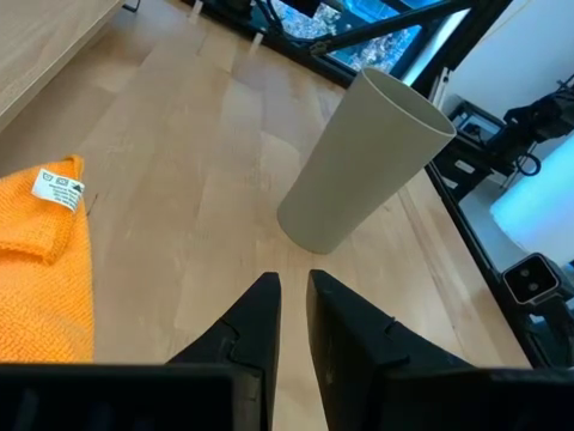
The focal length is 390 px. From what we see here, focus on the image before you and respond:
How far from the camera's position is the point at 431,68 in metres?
0.708

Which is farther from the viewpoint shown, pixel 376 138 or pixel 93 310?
pixel 376 138

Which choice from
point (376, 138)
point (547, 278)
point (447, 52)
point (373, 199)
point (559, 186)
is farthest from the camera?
point (559, 186)

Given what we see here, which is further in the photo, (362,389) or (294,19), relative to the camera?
(294,19)

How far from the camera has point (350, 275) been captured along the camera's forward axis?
0.325m

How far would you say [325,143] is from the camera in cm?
28.6

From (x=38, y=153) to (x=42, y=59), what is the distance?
6.2 cm

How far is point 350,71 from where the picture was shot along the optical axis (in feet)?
2.448

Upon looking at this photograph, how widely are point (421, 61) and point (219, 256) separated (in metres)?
0.620

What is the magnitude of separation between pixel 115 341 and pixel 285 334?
0.344ft

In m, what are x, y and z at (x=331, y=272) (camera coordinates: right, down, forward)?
(0.035, 0.046, 0.317)

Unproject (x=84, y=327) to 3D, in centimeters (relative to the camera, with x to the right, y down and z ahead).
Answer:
(-9.1, 5.0, 16.5)

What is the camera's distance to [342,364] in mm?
74

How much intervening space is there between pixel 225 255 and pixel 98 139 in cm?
13.4

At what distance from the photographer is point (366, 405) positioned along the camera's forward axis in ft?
0.208

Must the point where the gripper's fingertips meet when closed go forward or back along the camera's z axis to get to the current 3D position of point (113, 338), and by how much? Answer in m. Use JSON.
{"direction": "forward", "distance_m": 0.075}

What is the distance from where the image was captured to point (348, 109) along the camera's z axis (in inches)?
10.45

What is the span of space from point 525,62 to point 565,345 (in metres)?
3.523

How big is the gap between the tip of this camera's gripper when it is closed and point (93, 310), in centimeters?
12.9

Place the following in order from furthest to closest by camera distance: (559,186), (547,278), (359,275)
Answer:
(559,186)
(547,278)
(359,275)

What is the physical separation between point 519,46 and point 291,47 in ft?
10.489

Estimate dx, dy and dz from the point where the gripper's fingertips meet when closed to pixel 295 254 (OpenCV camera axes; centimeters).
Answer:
(0.6, 1.0, 20.1)

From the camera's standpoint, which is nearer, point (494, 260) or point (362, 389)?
point (362, 389)

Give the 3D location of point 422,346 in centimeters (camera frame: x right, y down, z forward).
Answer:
(2.2, 2.2, 6.6)

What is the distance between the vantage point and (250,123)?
0.435 m

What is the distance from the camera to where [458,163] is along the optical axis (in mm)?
806

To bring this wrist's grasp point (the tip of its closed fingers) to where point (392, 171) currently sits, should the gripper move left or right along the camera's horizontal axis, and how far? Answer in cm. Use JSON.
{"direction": "right", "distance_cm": 6.9}
